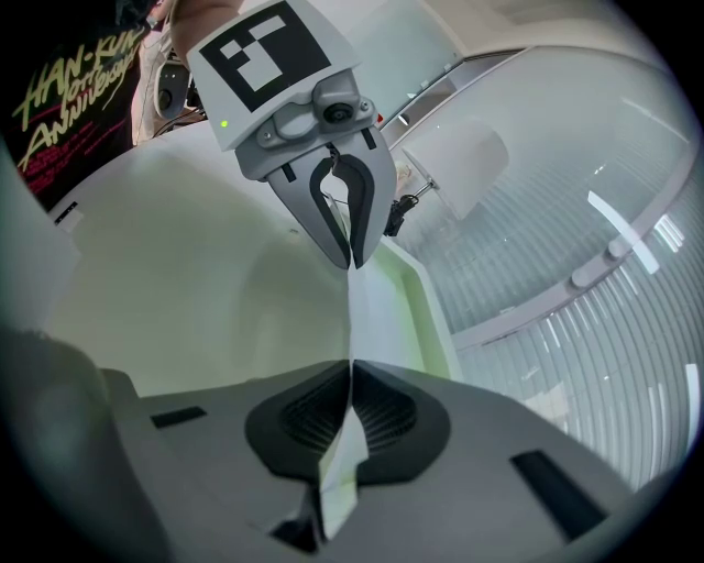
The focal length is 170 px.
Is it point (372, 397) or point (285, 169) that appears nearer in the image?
point (372, 397)

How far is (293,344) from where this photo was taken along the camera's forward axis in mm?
134

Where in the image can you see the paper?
[355, 318]

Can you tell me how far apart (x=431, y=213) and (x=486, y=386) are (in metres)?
0.425

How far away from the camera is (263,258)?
15.2 centimetres

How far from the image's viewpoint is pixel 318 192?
113 millimetres

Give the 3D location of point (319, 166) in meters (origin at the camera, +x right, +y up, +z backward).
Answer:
(-0.023, 0.080, -0.103)

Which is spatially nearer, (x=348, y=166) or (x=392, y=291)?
(x=348, y=166)

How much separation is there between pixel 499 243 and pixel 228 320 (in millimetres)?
428

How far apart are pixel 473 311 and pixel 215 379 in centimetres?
36.8

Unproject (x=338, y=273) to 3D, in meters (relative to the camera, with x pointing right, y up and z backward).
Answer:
(-0.017, 0.008, -0.208)

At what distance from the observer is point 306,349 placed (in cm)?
14.1

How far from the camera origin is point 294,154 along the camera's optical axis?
94mm

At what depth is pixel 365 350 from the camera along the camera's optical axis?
0.178 metres

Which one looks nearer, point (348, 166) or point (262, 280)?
point (348, 166)

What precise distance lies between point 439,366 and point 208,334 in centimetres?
24.9

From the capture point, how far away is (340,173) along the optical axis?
0.132 meters

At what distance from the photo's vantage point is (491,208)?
0.944 ft
